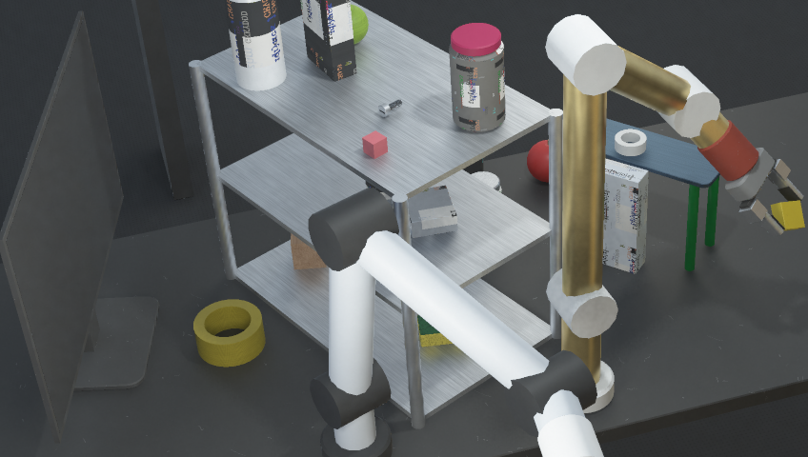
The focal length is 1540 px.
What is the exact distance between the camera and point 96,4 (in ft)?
16.07

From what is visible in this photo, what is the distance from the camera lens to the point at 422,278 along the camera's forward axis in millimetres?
1948

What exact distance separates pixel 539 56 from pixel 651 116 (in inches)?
17.45

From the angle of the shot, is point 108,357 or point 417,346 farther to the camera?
point 108,357

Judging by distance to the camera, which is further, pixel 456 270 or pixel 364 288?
pixel 456 270

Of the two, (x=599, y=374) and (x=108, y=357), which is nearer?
(x=599, y=374)

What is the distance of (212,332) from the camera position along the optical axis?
8.271 ft

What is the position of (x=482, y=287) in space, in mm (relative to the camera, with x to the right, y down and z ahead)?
(131, 98, 2568)

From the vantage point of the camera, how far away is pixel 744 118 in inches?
115.37

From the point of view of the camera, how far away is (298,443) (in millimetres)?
2320

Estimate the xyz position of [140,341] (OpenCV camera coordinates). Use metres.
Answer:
(-0.430, 0.184, 2.515)

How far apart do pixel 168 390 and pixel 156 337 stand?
134 mm

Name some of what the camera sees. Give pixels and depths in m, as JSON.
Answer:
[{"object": "block", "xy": [374, 145], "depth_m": 2.141}]

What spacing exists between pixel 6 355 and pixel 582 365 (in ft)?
3.45

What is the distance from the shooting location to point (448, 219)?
2335 millimetres

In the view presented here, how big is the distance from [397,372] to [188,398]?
331 millimetres

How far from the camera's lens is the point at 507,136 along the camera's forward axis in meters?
2.18

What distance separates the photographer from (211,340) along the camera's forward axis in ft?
8.03
